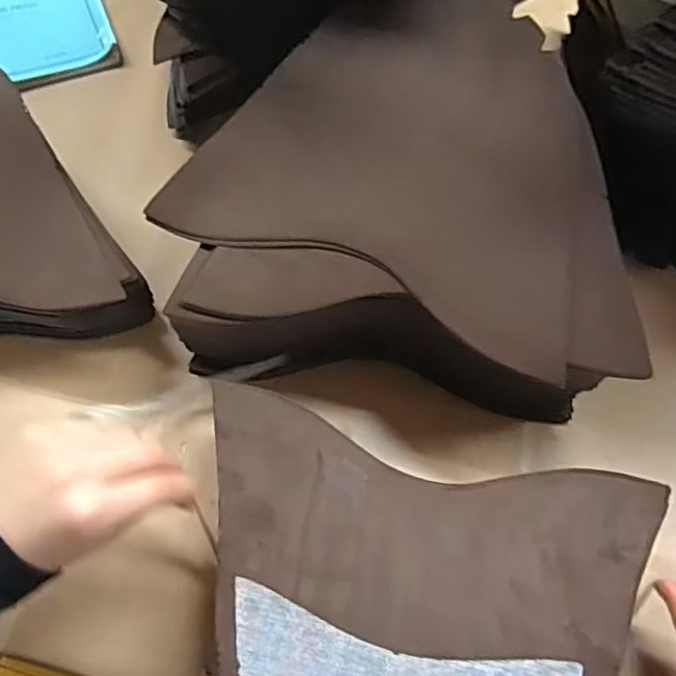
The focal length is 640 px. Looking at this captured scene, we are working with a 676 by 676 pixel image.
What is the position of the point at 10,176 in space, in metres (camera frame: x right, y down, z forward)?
(-0.229, -0.114, 0.420)

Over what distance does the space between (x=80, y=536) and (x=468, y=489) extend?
21.2cm

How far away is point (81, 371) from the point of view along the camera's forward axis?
45.1 cm

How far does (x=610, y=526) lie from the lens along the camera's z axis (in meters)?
0.373

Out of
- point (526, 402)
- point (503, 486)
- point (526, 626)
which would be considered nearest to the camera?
point (526, 626)

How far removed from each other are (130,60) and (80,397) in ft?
1.105

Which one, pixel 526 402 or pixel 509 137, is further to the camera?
pixel 526 402

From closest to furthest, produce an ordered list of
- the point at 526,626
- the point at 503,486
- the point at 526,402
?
the point at 526,626 → the point at 503,486 → the point at 526,402

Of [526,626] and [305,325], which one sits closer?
[526,626]

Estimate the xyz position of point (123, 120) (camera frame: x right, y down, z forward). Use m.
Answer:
(-0.192, -0.193, 0.546)

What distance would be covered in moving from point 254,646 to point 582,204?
0.304m

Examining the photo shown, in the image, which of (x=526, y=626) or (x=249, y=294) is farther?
(x=249, y=294)

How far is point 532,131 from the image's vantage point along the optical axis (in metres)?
0.397

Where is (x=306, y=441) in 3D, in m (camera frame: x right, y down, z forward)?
(-0.020, 0.062, 0.383)

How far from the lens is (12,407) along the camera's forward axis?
43.5 cm

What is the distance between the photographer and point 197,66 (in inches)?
19.67

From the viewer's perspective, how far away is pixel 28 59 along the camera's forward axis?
1.852 ft

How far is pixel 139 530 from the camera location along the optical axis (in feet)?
1.316

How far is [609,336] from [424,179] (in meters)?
0.138

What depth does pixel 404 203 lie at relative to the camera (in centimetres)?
39.1

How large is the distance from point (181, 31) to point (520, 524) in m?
0.447

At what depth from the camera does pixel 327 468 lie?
1.228ft

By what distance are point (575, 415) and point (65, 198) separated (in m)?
0.386
